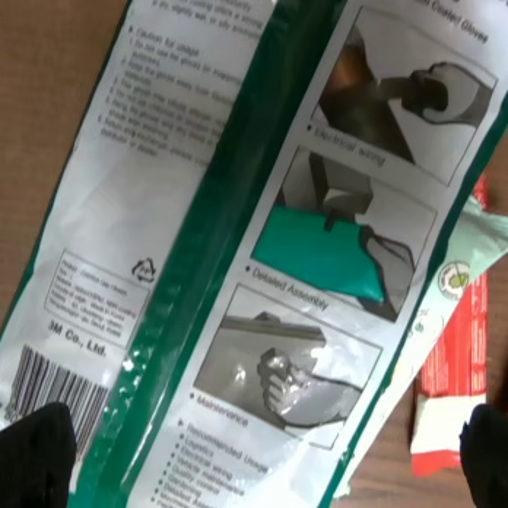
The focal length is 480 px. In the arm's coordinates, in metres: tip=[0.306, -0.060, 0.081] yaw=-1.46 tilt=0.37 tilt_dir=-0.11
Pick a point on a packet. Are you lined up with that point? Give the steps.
Packet: at (213, 364)
Where the gripper would land: (247, 349)
Offset right in the image ≈ -0.011 m
Offset up in the image ≈ -0.006 m
Image right, in the arm's axes = (cos(yaw), sin(yaw)) = (cos(-1.46), sin(-1.46)) = (0.111, -0.994)
Image up, in the arm's axes = (-sin(yaw), cos(yaw)) = (0.994, 0.111)
Move = offset right * image right + offset up * image up = -0.011 * (0.111, -0.994) + (-0.006) * (0.994, 0.111) = (-0.007, 0.010) m
Goal = tip + move = (0.306, -0.060) + (-0.007, 0.010) = (0.299, -0.050) m
Length of the move = sqrt((-0.007)^2 + 0.010^2) = 0.012 m
Lined up (within 0.02 m)? 0.012 < 0.02, so yes
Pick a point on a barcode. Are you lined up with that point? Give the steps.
Barcode: at (45, 386)
Where the gripper would land: (247, 349)
Offset right in the image ≈ -0.069 m
Offset up in the image ≈ -0.017 m
Image right, in the arm's axes = (cos(yaw), sin(yaw)) = (cos(-1.46), sin(-1.46)) = (0.111, -0.994)
Image up, in the arm's axes = (-sin(yaw), cos(yaw)) = (0.994, 0.111)
Move = offset right * image right + offset up * image up = -0.069 * (0.111, -0.994) + (-0.017) * (0.994, 0.111) = (-0.025, 0.067) m
Goal = tip + move = (0.306, -0.060) + (-0.025, 0.067) = (0.281, 0.007) m
Length of the move = sqrt((-0.025)^2 + 0.067^2) = 0.072 m
Lined up (within 0.02 m)? 0.072 >= 0.02, so no
